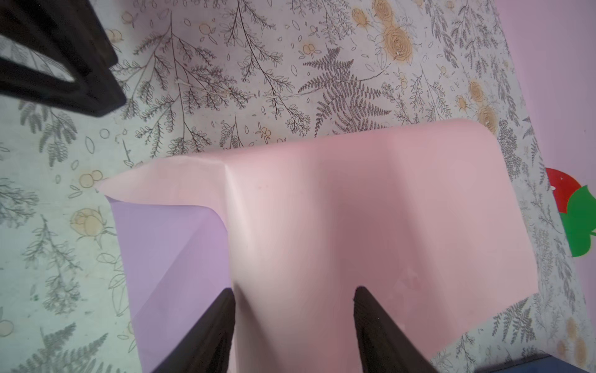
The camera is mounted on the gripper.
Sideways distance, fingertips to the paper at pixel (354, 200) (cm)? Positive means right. 3.5
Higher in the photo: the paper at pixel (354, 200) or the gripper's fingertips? the paper at pixel (354, 200)
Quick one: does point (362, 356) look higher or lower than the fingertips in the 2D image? lower
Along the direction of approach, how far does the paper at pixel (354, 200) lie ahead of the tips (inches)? 1.5
